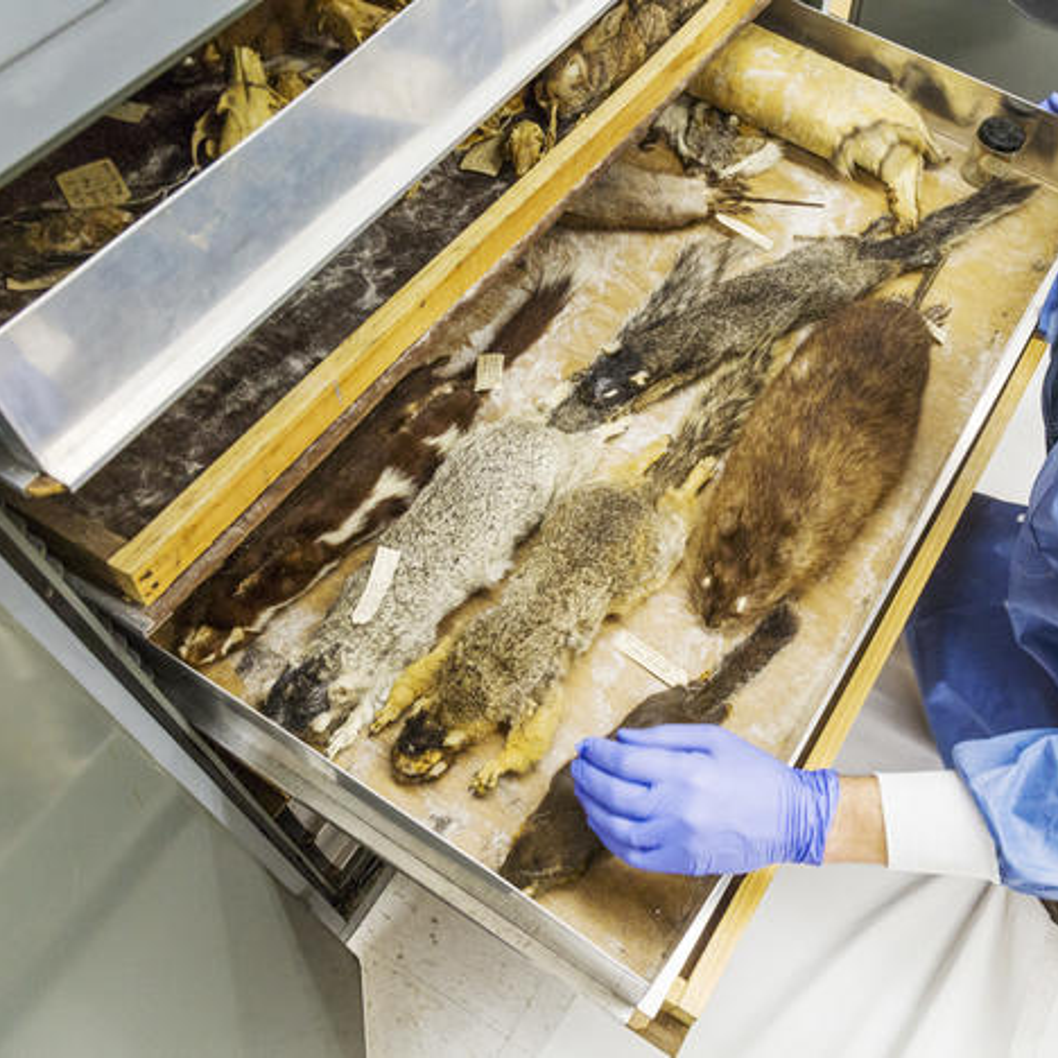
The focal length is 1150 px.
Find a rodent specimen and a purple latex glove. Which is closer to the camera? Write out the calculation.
Rodent specimen: pixel (758, 306), depth ≈ 104.2 cm
Purple latex glove: pixel (701, 801), depth ≈ 75.5 cm
Compare the depths: 75.5 < 104.2
Closer: purple latex glove
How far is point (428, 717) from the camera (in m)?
0.840
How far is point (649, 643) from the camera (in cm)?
90.9
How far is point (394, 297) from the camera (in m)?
0.746
